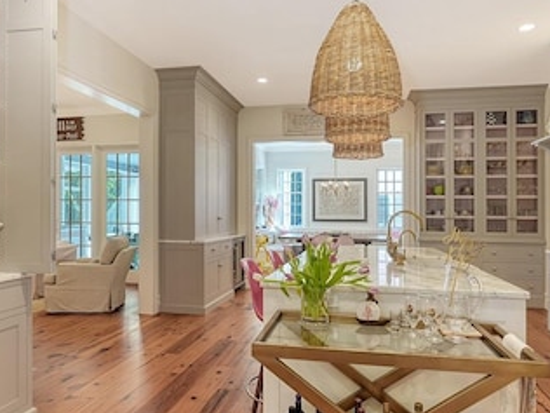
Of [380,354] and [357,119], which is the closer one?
[380,354]

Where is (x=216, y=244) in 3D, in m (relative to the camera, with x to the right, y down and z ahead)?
(-0.77, 0.52, 5.64)

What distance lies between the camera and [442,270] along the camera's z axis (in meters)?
2.67

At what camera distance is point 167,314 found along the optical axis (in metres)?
5.14

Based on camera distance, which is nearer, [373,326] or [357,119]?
[373,326]

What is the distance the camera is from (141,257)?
5.21 m

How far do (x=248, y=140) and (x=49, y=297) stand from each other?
11.8 ft

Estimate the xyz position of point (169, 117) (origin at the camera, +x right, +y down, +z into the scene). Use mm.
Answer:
(-1291, -1072, 5295)

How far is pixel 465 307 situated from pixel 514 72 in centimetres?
440

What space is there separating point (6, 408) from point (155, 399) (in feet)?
2.84

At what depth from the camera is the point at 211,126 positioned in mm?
5793

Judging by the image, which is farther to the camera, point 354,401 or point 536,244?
point 536,244

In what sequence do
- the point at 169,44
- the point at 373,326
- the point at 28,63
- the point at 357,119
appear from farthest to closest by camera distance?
the point at 169,44 > the point at 357,119 > the point at 28,63 > the point at 373,326

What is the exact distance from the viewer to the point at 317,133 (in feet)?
21.9

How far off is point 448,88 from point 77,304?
5497mm

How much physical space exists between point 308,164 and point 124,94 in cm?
634

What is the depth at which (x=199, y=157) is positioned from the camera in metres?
5.35

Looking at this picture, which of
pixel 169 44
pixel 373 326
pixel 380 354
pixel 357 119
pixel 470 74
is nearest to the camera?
pixel 380 354

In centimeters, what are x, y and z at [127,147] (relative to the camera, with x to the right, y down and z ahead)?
(-251, -99, 735)

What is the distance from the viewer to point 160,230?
5282 mm

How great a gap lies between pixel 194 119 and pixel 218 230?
1593mm

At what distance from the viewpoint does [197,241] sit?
5193 millimetres

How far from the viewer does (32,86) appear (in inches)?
94.8
